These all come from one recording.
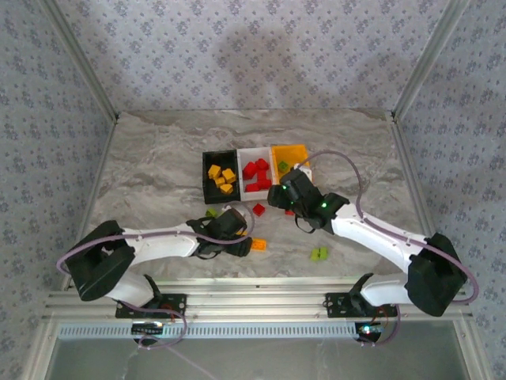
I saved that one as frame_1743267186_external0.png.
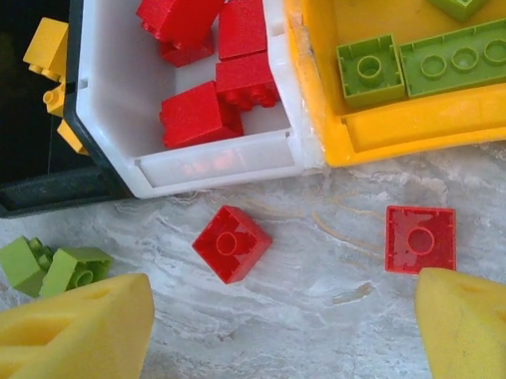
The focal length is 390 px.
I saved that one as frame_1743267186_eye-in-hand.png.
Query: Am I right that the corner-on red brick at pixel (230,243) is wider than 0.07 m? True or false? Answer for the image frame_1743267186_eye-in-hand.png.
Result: false
